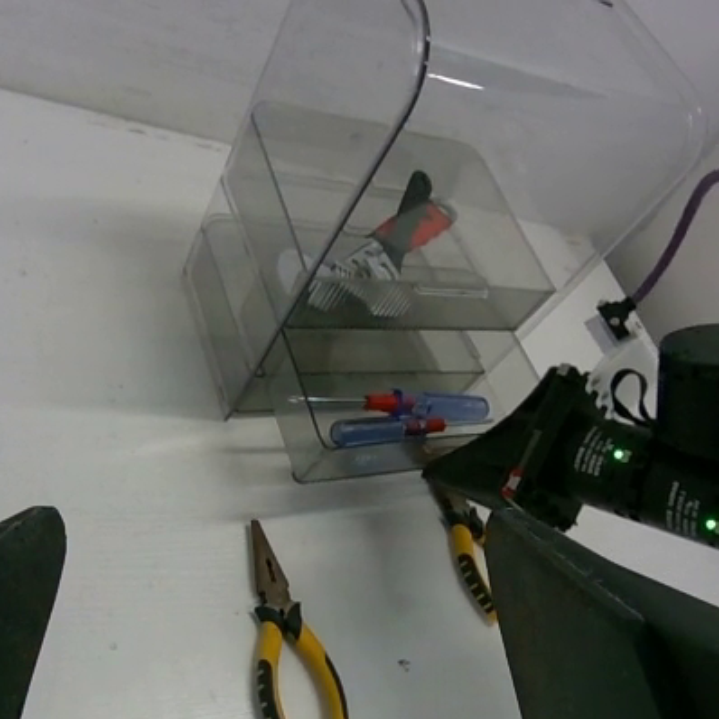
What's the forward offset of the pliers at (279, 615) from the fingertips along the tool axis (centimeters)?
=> Looks like 12.8 cm.
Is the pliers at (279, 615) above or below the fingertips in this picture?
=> The pliers at (279, 615) appears below the fingertips in the picture.
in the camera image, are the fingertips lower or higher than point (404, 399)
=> The fingertips are lower in the camera image.
